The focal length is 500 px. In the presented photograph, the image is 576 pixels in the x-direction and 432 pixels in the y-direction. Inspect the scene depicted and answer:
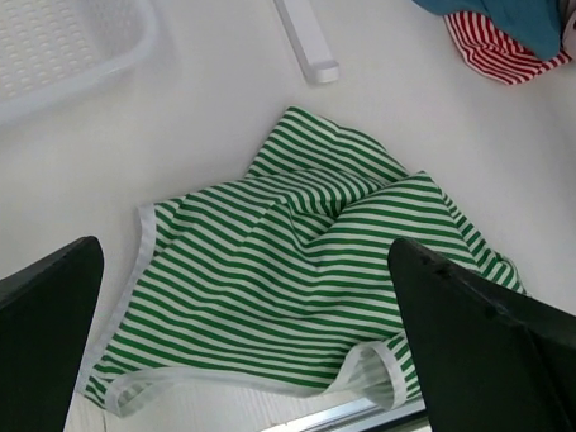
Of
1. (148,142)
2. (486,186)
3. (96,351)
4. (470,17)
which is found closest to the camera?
(96,351)

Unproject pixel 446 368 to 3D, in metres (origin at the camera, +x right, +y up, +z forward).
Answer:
(0.035, -0.033, 0.113)

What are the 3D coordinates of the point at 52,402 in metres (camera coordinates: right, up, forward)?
(-0.054, -0.042, 0.111)

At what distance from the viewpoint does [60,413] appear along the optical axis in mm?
116

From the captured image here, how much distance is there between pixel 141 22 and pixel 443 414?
1.205ft

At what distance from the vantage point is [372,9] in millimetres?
564

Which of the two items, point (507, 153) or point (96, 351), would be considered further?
point (507, 153)

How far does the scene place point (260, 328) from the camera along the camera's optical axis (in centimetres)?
42.7

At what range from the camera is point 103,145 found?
1.478 feet

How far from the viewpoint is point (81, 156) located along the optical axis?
1.454 ft

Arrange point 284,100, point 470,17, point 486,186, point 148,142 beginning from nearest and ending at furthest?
point 148,142 → point 284,100 → point 486,186 → point 470,17

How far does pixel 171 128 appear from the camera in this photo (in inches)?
18.55

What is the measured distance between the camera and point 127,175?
17.71 inches

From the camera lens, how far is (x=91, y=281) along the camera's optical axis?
13.6 centimetres

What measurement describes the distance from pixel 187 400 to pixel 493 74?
0.482 m

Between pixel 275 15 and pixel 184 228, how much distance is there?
0.873ft

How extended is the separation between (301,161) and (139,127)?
161mm

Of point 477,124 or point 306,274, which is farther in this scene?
point 477,124

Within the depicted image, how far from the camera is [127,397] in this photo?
1.345 feet

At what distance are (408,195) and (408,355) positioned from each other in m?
0.139

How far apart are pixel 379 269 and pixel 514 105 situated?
290 mm

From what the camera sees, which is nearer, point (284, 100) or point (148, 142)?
point (148, 142)

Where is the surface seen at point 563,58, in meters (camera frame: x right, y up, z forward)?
(0.325, 0.186, 0.589)
